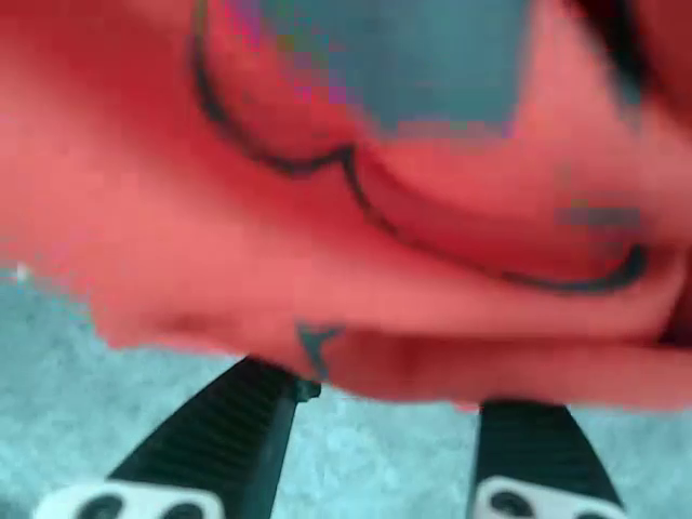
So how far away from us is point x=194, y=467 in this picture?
3.3 in
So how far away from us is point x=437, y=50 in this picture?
3.6 in
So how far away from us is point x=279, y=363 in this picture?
4.6 in
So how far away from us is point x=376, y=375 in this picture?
4.8 in
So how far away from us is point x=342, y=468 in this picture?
6.8 in
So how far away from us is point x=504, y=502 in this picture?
3.0 in
